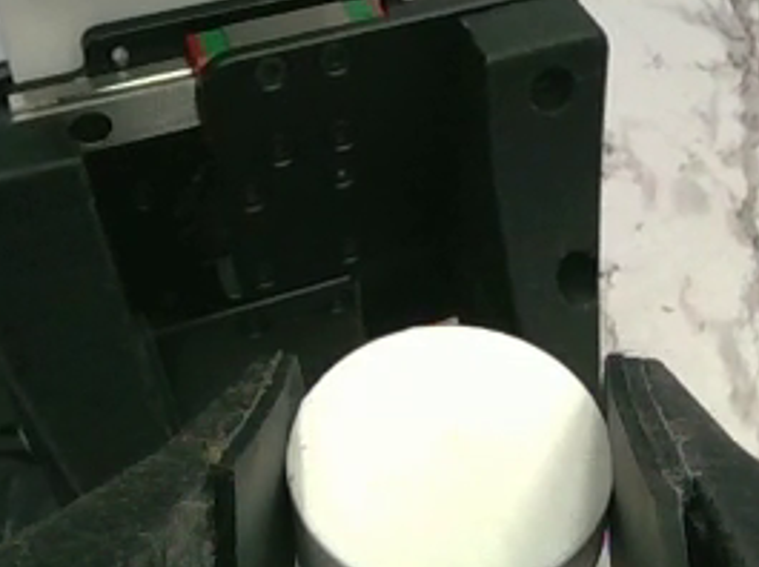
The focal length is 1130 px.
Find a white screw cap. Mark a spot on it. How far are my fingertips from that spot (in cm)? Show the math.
Where the fingertips would meet: at (457, 378), depth ≈ 14.9 cm
White screw cap: at (451, 462), depth ≈ 13.0 cm
Ahead = object depth - fingertip depth = 13.0 - 14.9 = -1.9 cm
Right of the fingertips ≈ 0.0 cm
Down from the fingertips ≈ 0.7 cm
Distance = sqrt(ahead^2 + right^2 + down^2) = sqrt((-1.9)^2 + 0.0^2 + 0.7^2) = 2.0 cm
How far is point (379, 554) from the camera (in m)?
0.12
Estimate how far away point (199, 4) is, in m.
0.17
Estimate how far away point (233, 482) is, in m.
0.10
